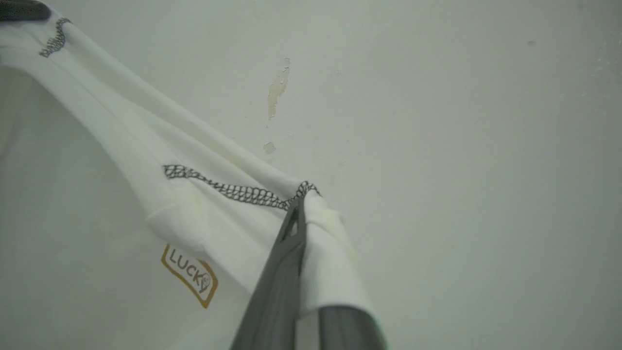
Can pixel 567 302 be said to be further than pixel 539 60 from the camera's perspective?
No

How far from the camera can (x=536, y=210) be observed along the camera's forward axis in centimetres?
22.0

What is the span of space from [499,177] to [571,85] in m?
0.126

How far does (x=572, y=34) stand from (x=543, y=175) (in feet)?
0.538

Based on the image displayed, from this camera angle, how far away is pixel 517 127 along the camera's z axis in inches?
9.39

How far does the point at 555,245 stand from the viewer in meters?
0.211

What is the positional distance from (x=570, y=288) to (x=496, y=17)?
288mm

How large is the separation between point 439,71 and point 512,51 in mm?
82

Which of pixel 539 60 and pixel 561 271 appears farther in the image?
pixel 539 60

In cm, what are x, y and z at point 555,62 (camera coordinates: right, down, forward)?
(25.7, -13.7, 24.0)

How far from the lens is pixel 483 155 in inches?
9.44

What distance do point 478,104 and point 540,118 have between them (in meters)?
0.062

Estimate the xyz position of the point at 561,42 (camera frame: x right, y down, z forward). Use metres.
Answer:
(0.267, -0.160, 0.241)

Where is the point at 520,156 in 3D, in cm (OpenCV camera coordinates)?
(20.8, -3.5, 23.4)

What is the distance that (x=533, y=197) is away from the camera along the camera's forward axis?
22.3 centimetres

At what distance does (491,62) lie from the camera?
0.820ft

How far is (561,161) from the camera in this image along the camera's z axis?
226 millimetres

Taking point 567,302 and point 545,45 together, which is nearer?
point 567,302

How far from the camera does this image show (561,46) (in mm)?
241

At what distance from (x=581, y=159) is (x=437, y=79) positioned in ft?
0.530

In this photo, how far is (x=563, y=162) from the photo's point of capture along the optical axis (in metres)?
0.225
